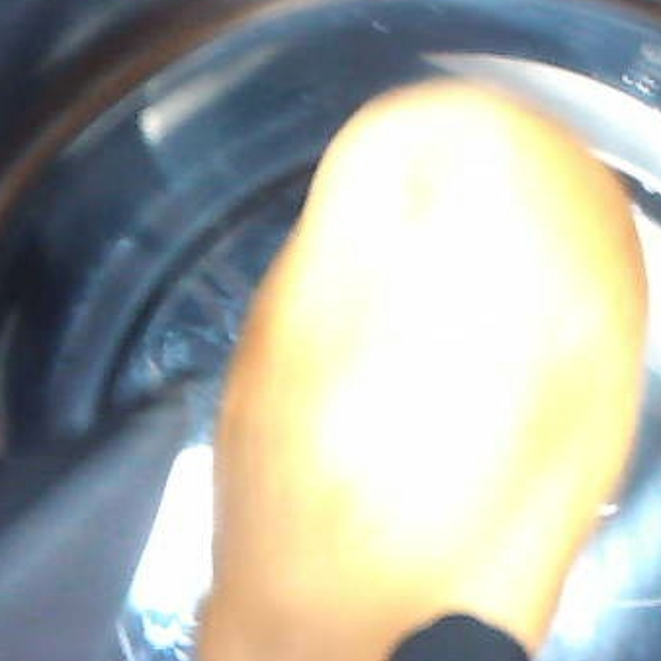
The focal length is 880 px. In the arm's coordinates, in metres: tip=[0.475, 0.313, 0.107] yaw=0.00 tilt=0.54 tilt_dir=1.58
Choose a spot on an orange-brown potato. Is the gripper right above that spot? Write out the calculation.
Orange-brown potato: at (433, 378)
Spot straight below the gripper: (454, 430)
Gap right in the image ≈ -0.003 m
Gap up in the image ≈ 0.007 m
Image right, in the arm's axes = (cos(yaw), sin(yaw)) = (cos(0.00), sin(0.00)) = (1.000, 0.000)
Image up, in the arm's axes = (-sin(yaw), cos(yaw)) = (0.000, 1.000)
Move = gap right × image right + gap up × image up = -0.003 × (1.000, 0.000) + 0.007 × (0.000, 1.000) = (-0.003, 0.007) m
Goal = tip + move = (0.475, 0.313) + (-0.003, 0.007) = (0.472, 0.320) m
Distance to move = √((-0.003)² + 0.007²) = 0.008 m
Lined up (within 0.02 m)? 0.008 < 0.02, so yes
